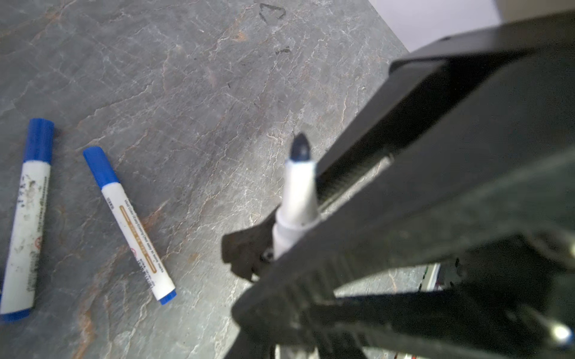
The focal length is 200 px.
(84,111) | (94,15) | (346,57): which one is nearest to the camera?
(84,111)

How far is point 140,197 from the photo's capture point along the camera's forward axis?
0.185 metres

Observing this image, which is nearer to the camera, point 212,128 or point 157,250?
point 157,250

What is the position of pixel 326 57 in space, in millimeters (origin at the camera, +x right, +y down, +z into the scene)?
(56, -177, 322)

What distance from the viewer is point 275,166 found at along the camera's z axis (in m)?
0.242

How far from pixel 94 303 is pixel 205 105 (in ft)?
0.623

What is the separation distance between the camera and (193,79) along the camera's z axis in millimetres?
231

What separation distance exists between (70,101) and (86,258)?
132 millimetres

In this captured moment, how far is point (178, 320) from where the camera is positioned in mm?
173

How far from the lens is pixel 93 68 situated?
0.642ft

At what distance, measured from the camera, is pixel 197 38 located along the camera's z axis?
245 millimetres

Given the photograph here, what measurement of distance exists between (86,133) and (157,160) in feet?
0.194

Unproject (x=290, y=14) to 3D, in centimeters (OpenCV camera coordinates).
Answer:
(-0.1, -23.8, 31.6)

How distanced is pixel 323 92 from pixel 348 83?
0.184 feet

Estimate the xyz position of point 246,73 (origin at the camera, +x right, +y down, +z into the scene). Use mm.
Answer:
(-57, -124, 260)

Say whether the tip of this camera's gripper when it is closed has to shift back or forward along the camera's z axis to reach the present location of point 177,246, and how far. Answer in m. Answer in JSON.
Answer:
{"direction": "forward", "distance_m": 0.092}

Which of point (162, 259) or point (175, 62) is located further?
point (175, 62)

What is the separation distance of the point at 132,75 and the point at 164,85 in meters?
0.029

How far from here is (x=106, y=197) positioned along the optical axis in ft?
0.548

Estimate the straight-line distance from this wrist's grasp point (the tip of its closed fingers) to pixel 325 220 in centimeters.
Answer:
6.5

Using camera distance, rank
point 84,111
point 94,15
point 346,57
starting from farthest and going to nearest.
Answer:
point 346,57 → point 94,15 → point 84,111

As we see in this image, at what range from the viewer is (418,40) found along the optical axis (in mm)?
415

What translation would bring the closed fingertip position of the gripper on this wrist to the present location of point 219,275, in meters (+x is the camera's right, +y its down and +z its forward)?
(-0.068, 0.037, 0.099)

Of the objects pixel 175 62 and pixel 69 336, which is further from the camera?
pixel 175 62

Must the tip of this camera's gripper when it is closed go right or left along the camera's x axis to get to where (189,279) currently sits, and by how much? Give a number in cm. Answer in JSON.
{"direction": "left", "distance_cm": 9.1}

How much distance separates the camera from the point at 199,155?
0.213m

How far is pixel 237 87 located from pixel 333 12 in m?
0.245
